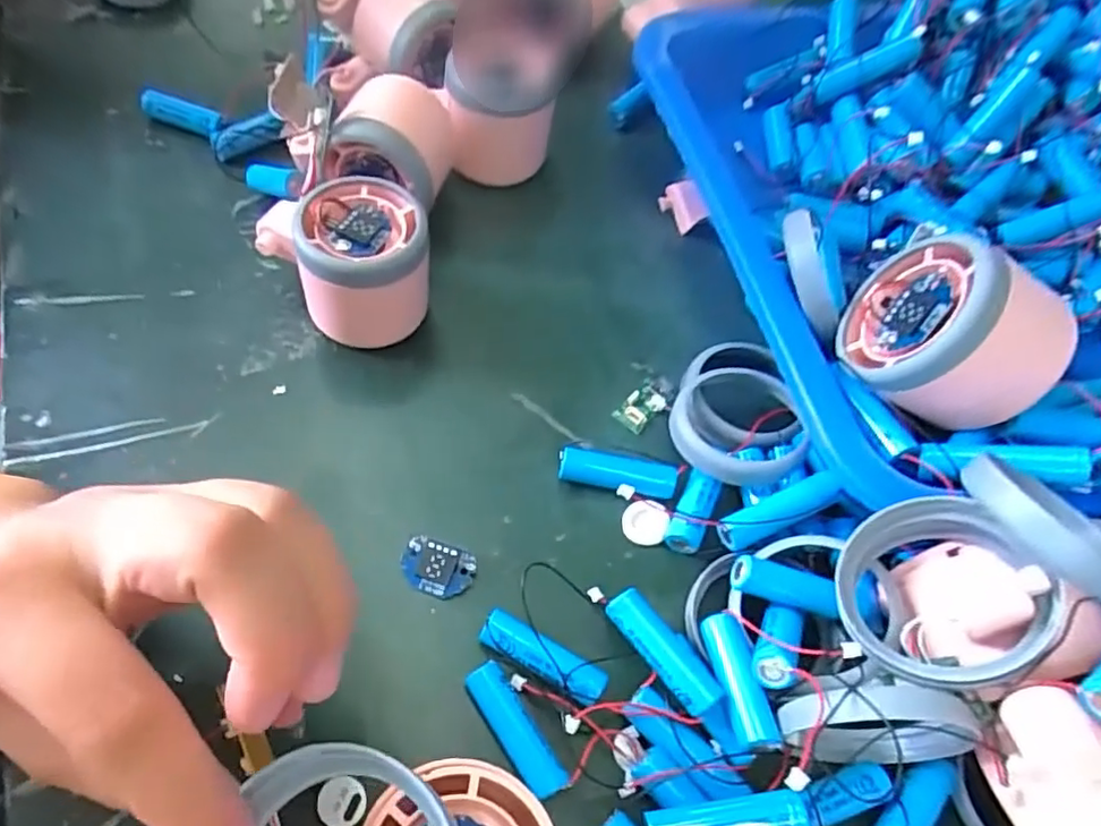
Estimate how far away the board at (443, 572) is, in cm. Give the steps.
Endpoints: (401, 558), (473, 582)
Actual size ≈ 3.1 cm
Apparent size = √((473 - 401)² + (582 - 558)²) = 76 px
Focal length ≈ 660 px
Depth = focal length · actual size / apparent size = 660 · 3.1 / 76 = 26.9 cm
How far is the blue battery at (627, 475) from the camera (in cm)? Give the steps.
Endpoints: (558, 462), (679, 484)
Actual size ≈ 5.3 cm
Apparent size = √((679 - 558)² + (484 - 462)²) = 123 px
Depth = focal length · actual size / apparent size = 660 · 5.3 / 123 = 28.4 cm
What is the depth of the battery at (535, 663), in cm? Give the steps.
Endpoints: (484, 623), (604, 694)
Actual size ≈ 5.2 cm
Apparent size = √((604 - 484)² + (694 - 623)²) = 139 px
Depth = focal length · actual size / apparent size = 660 · 5.2 / 139 = 24.7 cm
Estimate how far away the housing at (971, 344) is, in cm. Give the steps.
Endpoints: (874, 270), (1038, 403)
Actual size ≈ 8.0 cm
Apparent size = √((1038 - 874)² + (403 - 270)²) = 211 px
Depth = focal length · actual size / apparent size = 660 · 8.0 / 211 = 25.0 cm
